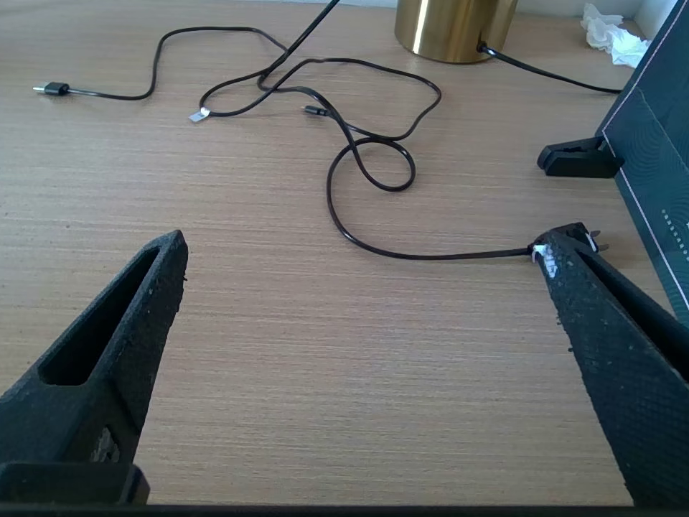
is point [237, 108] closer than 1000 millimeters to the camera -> yes
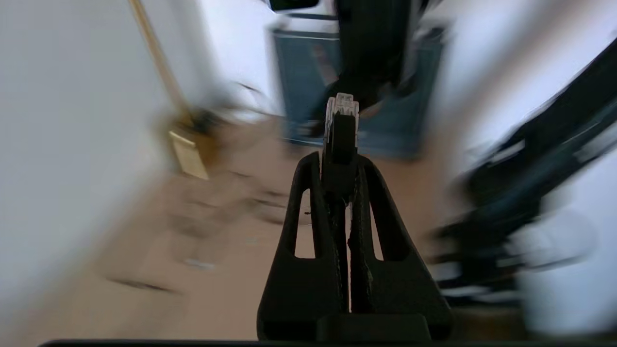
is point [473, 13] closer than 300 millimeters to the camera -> no
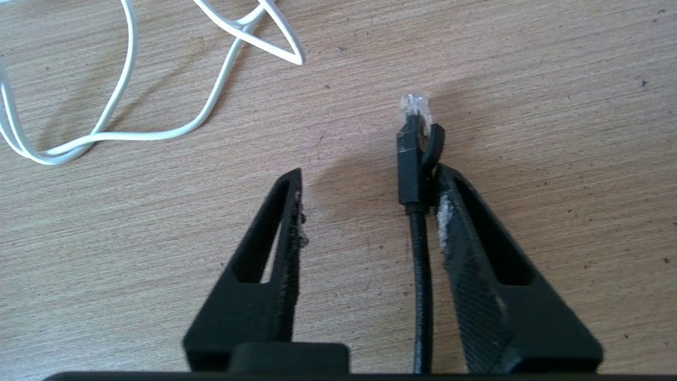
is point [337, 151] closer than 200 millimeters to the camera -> yes
